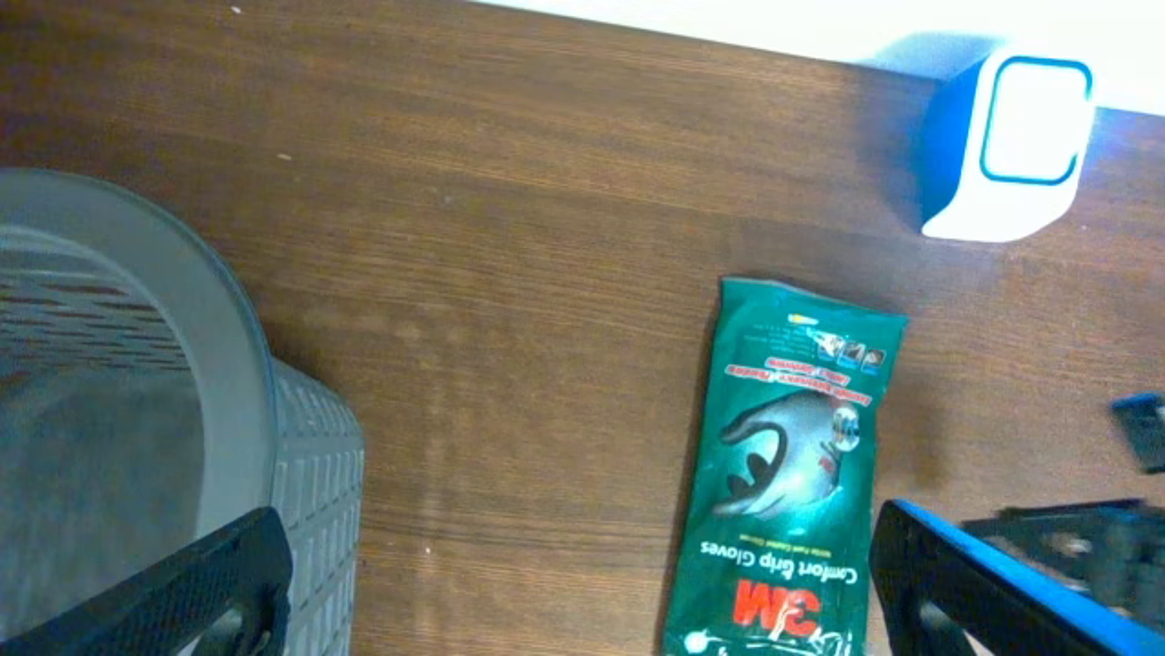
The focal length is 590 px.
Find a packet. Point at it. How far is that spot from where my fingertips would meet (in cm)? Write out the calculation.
Where the fingertips would meet: pixel (577, 539), depth ≈ 9.5 cm
Packet: pixel (770, 591), depth ≈ 40.8 cm
Ahead = object depth − fingertip depth = 40.8 − 9.5 = 31.3 cm
Right of the fingertips ≈ 13.1 cm
Down from the fingertips ≈ 14.7 cm
Total distance = √(ahead² + right² + down²) = √(31.3² + 13.1² + 14.7²) = 37.0 cm
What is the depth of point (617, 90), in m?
0.477
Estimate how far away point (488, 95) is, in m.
0.468
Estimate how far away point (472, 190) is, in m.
0.455
